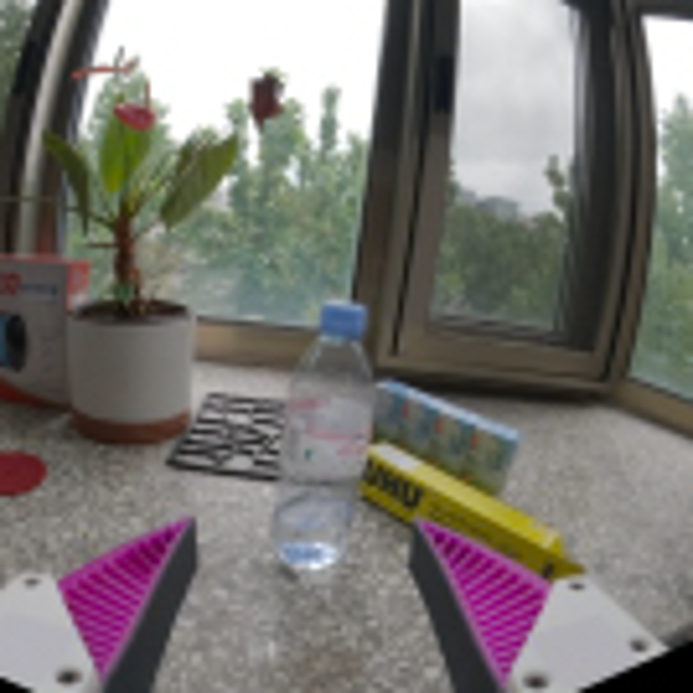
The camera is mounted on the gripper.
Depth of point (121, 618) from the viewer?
approximately 8.4 cm
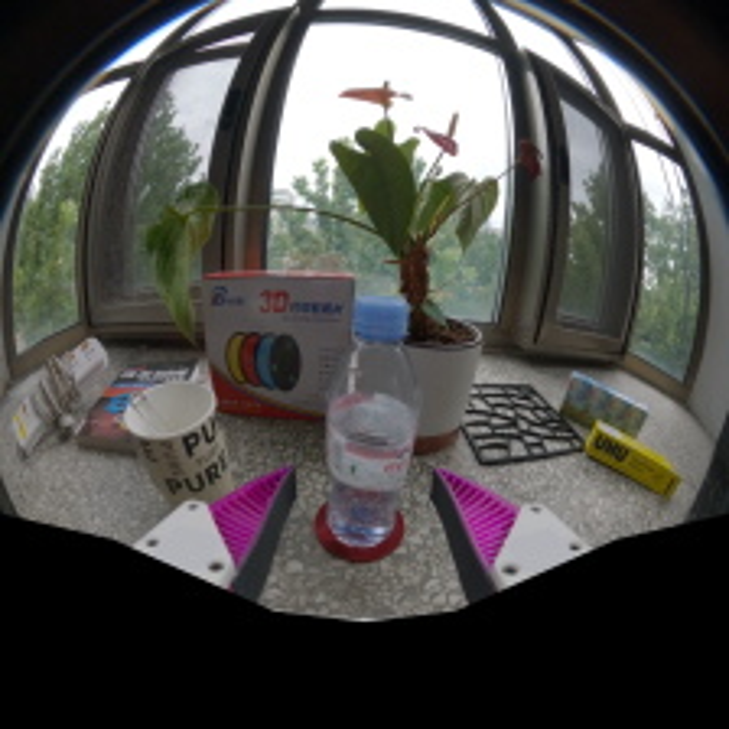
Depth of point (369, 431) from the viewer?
approximately 16.1 cm
